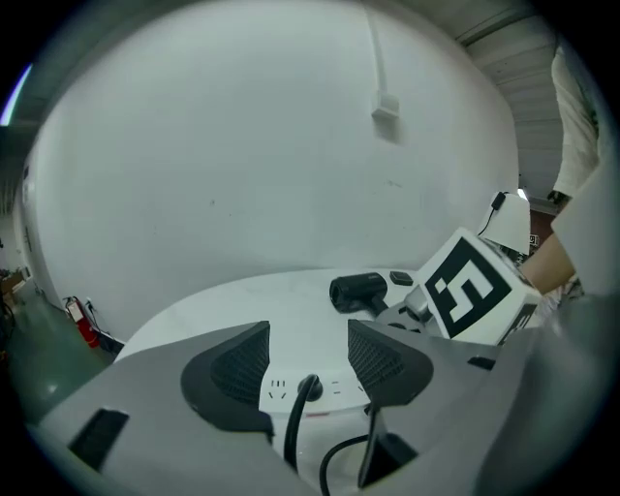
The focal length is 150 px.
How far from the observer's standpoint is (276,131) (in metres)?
0.35

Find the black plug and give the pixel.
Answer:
(308, 388)

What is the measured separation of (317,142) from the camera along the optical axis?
14.78 inches

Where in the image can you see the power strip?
(335, 392)

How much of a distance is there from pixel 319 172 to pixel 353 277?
0.31 metres

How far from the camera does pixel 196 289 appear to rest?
44.6 cm

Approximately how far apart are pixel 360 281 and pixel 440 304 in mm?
222

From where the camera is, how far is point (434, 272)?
9.5cm

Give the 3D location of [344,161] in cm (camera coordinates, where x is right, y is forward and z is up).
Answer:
(10.4, 40.4, 27.1)

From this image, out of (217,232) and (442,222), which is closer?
(217,232)

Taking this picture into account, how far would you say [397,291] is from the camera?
1.259ft

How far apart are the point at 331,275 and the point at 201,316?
362 mm

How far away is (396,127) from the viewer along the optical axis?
0.38 meters

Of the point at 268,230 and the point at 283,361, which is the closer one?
the point at 283,361

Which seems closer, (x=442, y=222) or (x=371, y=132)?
(x=371, y=132)

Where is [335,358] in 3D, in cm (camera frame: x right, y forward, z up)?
(4.0, 19.8, -17.4)

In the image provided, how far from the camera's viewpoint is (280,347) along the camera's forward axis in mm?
212

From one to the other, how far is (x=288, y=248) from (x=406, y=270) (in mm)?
484

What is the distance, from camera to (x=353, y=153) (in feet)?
1.31
